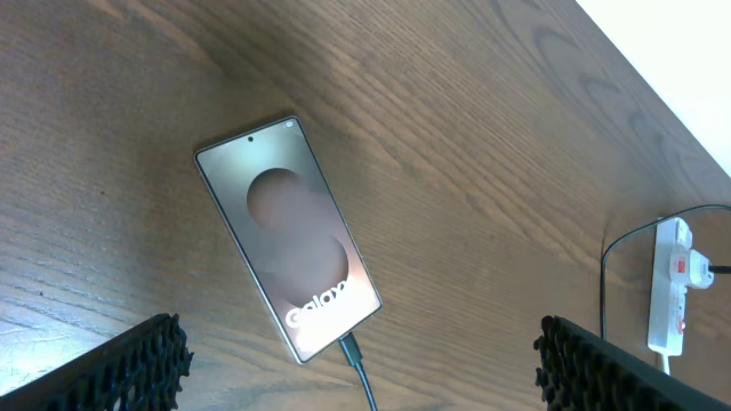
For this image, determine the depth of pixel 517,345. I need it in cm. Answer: 39.4 centimetres.
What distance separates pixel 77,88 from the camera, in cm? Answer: Roughly 21.1 centimetres.
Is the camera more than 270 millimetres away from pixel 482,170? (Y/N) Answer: Y
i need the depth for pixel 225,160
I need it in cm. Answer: About 24.2 centimetres.
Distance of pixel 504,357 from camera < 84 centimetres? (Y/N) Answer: Y
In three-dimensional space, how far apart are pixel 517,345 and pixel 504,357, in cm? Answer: Close to 2.5 centimetres.
